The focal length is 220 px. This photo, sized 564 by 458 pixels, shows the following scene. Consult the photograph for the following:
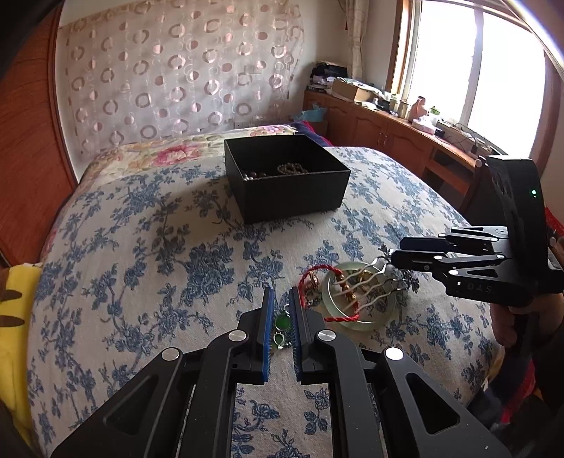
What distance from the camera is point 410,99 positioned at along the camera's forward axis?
1.403 m

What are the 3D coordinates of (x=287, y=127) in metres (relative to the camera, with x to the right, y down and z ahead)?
(0.043, -0.789, 1.383)

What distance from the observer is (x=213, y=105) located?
1.673m

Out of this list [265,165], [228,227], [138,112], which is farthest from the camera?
[138,112]

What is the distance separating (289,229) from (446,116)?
74.32 inches

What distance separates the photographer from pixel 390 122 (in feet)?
3.970

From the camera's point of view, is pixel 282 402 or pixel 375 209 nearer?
pixel 282 402

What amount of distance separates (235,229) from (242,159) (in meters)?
0.128

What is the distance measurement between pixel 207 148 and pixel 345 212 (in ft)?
3.397

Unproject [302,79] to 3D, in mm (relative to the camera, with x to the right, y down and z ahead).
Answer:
(216, -1666, 1797)

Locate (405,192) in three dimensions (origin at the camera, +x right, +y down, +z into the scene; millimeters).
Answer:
(222, -84, 336)

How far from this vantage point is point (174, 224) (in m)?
0.230

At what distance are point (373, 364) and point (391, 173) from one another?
16.38 inches

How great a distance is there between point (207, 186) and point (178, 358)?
0.266 m

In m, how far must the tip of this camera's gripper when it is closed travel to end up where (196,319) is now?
0.078

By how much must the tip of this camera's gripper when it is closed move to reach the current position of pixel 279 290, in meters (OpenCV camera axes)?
(-0.002, 0.009, 0.054)

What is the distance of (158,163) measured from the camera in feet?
3.066

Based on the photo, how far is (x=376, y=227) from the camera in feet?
0.845

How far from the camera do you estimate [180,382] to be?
5.4 cm

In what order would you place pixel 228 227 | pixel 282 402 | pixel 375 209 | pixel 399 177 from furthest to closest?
pixel 399 177 → pixel 375 209 → pixel 228 227 → pixel 282 402

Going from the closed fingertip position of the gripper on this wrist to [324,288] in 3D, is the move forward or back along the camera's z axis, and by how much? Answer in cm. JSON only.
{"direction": "forward", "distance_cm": 5.3}

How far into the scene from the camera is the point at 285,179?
0.211m

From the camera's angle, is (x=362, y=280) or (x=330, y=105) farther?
(x=330, y=105)

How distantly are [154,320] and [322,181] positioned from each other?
0.216 m

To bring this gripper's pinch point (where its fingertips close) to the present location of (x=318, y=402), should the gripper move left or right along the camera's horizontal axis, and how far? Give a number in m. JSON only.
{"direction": "right", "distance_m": 0.025}

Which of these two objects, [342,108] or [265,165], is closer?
[265,165]

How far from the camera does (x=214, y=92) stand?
158.5 cm
